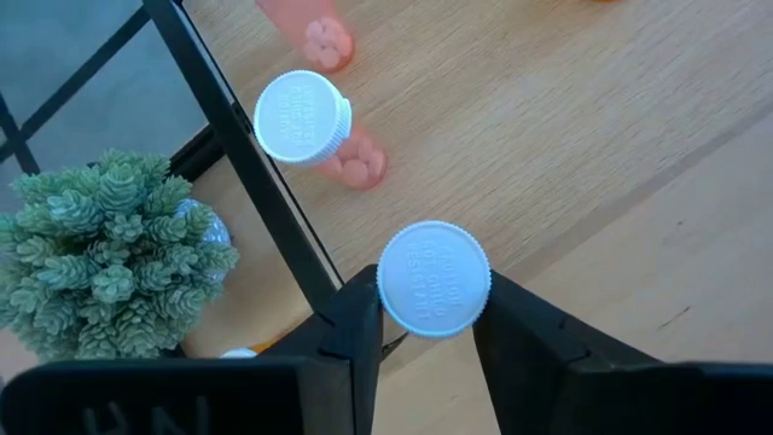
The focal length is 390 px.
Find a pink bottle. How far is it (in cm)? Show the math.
Location: (306, 117)
Opposite edges: (293, 163), (350, 106)
Apparent size = √((350 - 293)² + (163 - 106)²) = 81 px
True size ≈ 2.4 cm
Distance from the camera = focal length · true size / apparent size = 390 · 2.4 / 81 = 11.6 cm
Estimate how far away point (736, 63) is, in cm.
13.9
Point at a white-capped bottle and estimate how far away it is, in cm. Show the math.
Location: (434, 277)
Opposite edges: (434, 220), (434, 337)
Apparent size = 337 - 220 = 117 px
True size ≈ 2.7 cm
Distance from the camera = focal length · true size / apparent size = 390 · 2.7 / 117 = 9.0 cm
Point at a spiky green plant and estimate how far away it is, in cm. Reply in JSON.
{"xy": [109, 247], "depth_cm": 23.3}
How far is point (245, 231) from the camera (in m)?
0.342
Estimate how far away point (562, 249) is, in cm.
28.2
